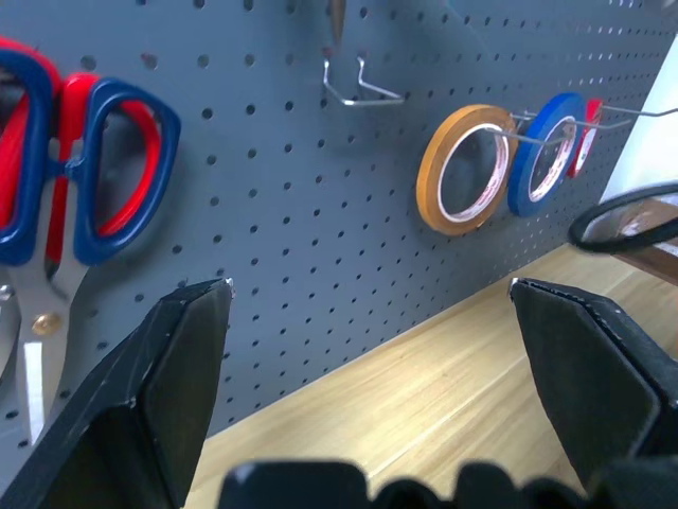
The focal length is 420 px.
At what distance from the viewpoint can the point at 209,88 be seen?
200 mm

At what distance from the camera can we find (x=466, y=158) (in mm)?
357

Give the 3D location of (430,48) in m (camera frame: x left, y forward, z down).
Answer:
(-0.061, 0.276, -0.141)

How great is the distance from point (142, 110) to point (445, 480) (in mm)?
319

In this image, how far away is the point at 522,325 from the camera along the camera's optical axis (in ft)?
0.347

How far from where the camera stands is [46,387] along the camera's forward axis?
0.654 feet

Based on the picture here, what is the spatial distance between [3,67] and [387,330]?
357mm

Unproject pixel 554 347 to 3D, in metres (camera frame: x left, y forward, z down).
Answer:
(-0.046, 0.088, 0.019)

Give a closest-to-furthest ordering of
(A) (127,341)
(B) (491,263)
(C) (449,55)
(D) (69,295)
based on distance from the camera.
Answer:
1. (A) (127,341)
2. (D) (69,295)
3. (C) (449,55)
4. (B) (491,263)

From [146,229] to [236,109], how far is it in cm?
7.7

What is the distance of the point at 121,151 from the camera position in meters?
0.185

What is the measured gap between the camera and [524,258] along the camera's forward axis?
565mm

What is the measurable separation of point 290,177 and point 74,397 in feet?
0.678

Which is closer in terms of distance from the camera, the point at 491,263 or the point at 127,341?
the point at 127,341

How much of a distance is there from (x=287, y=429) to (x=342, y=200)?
0.192m

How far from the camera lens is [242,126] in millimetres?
220

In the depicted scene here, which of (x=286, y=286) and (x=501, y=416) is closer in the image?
(x=286, y=286)

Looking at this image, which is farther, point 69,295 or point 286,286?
point 286,286

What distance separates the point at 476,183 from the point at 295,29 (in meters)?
0.234

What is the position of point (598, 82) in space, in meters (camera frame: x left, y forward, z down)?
(-0.281, 0.448, -0.193)

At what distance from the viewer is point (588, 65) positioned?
0.418 m

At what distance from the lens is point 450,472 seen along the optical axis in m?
0.325

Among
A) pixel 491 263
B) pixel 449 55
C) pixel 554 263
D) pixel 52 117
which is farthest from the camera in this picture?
pixel 554 263
